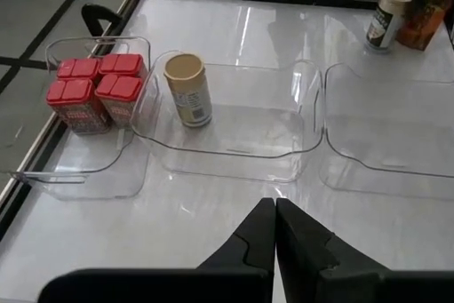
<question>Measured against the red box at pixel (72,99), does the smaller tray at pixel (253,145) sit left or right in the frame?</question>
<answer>right</answer>
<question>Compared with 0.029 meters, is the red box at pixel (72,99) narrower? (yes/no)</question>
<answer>No</answer>
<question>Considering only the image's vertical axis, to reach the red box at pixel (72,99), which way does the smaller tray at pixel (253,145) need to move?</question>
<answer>up</answer>
